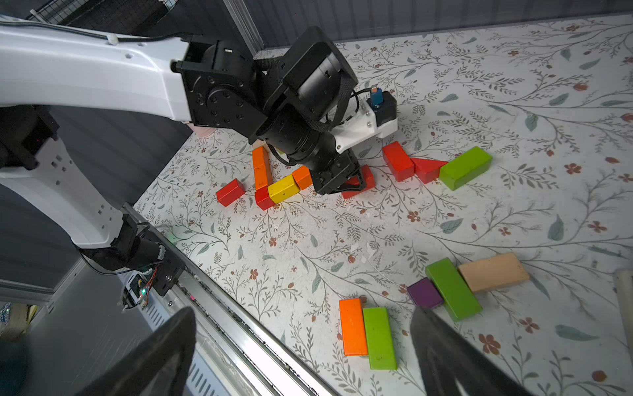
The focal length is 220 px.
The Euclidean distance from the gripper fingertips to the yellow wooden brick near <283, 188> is 35.7 centimetres.
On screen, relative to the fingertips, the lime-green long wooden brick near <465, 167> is higher.
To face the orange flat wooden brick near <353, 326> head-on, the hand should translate 5.8 centimetres to the right and 18.1 centimetres down.
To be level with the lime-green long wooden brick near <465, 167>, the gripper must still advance 24.7 centimetres.
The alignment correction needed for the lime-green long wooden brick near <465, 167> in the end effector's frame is 23.1 centimetres to the right and 2.5 centimetres down.
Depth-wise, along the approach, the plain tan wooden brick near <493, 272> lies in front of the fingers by 13.1 centimetres.
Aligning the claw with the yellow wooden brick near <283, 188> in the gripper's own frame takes 5.1 centimetres to the left and 10.1 centimetres down.
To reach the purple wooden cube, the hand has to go right.
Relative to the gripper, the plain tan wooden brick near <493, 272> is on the right.
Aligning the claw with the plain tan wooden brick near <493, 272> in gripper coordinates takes 21.5 centimetres to the right and 10.3 centimetres down.
